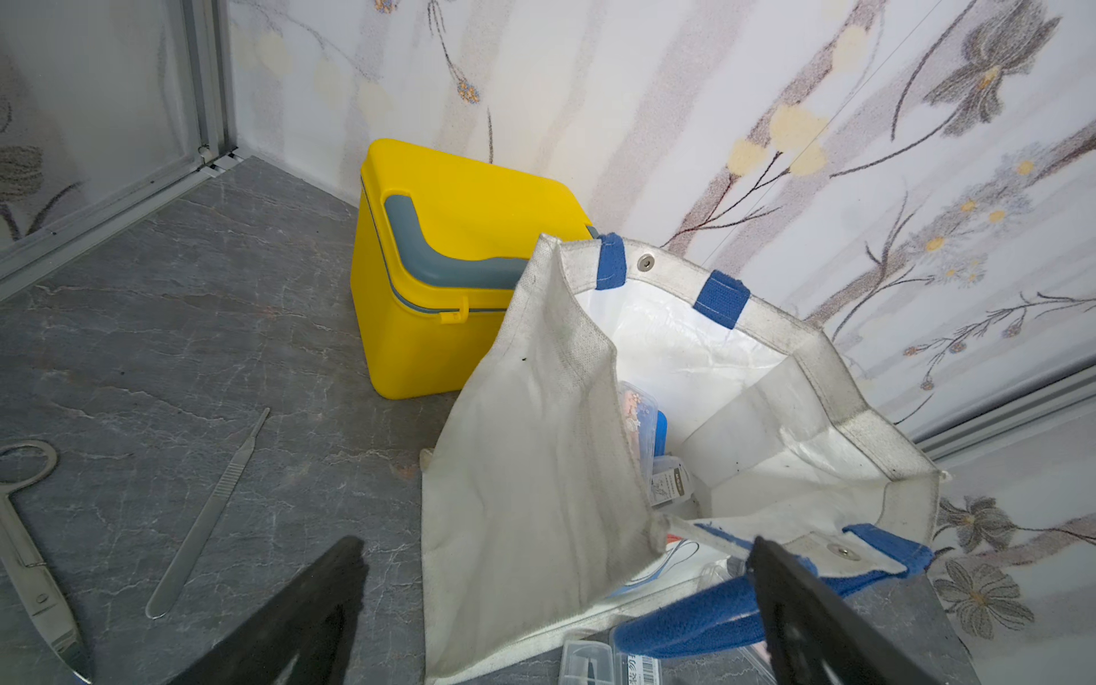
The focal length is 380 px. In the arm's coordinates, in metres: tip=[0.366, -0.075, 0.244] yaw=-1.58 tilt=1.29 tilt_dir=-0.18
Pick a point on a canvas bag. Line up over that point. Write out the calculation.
Canvas bag: at (839, 458)
Going straight down, the gripper lands at: (373, 665)
Offset right in the image ≈ 0.274 m
Offset up in the image ≈ 0.114 m
Image right, in the arm's axes = (cos(yaw), sin(yaw)) = (cos(-1.58), sin(-1.58)) = (-0.009, -1.000)
Image up, in the arm's axes = (-sin(yaw), cos(yaw)) = (1.000, -0.009)
Move = offset right · image right + offset up · image up = 0.274 · (-0.009, -1.000) + 0.114 · (1.000, -0.009) = (0.112, -0.275) m
Goal = tip + move = (0.366, -0.075) + (0.112, -0.275) = (0.478, -0.350) m
Length of the move = √(0.112² + (-0.275)²) = 0.297 m
Lined up before moving (within 0.02 m)? 0.297 ≥ 0.02, so no
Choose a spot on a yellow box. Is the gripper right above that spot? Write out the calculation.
Yellow box: at (454, 217)
Going straight down, the gripper lands at: (373, 665)
Offset right in the image ≈ -0.044 m (as if seen from straight overhead; perspective puts the point's pixel right of the landing spot)
Offset up in the image ≈ 0.229 m
Image right, in the arm's axes = (cos(yaw), sin(yaw)) = (cos(-1.58), sin(-1.58)) = (-0.009, -1.000)
Image up, in the arm's axes = (-sin(yaw), cos(yaw)) = (1.000, -0.009)
Move = offset right · image right + offset up · image up = -0.044 · (-0.009, -1.000) + 0.229 · (1.000, -0.009) = (0.229, 0.042) m
Goal = tip + move = (0.366, -0.075) + (0.229, 0.042) = (0.595, -0.033) m
Length of the move = √(0.229² + 0.042²) = 0.233 m
Lined up (within 0.02 m)? 0.233 ≥ 0.02, so no
